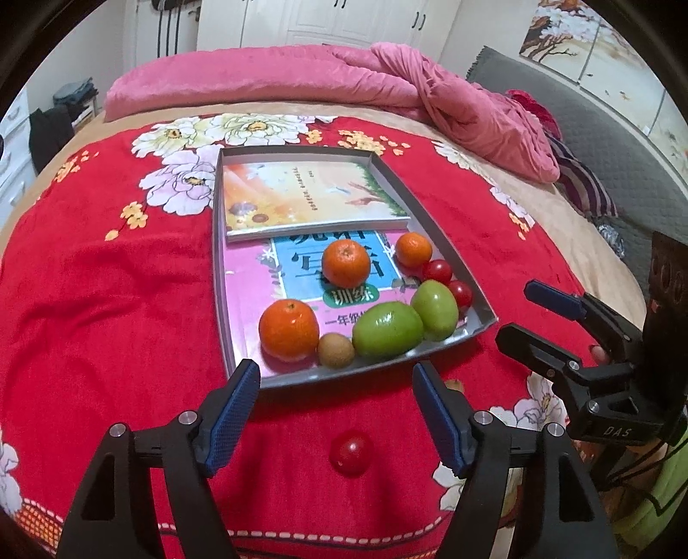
- Rebuilding this photo as paper cutout layers, should the cherry tomato at [438, 270] be placed in front of the tangerine at [287, 327]?
- no
- Which statement about distance from the camera is true: the cherry tomato at [438, 270] is nearer or the tangerine at [287, 327] is nearer?
- the tangerine is nearer
- If the photo were cut vertically halfway between the cherry tomato at [438, 270] and the tangerine at [287, 327], would the tangerine at [287, 327] be on the left or right piece?
- left
